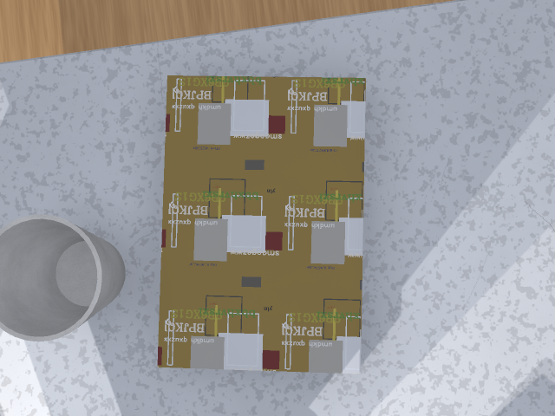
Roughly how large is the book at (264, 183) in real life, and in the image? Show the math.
Actual size ≈ 21.6 cm
Opposite edges: (258, 370), (268, 77)
Size in pixels = sqrt((268 - 258)^2 + (370 - 77)^2) = 293 px
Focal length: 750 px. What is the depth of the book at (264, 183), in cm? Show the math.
Depth = focal length * actual size / size in pixels = 750 * 21.6 / 293 = 55.3 cm
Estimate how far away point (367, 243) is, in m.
0.571
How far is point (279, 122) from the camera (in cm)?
55.4
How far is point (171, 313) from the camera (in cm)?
54.9
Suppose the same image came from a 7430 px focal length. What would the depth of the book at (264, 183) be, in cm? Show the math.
Depth = focal length * actual size / size in pixels = 7430 * 21.6 / 293 = 547.7 cm
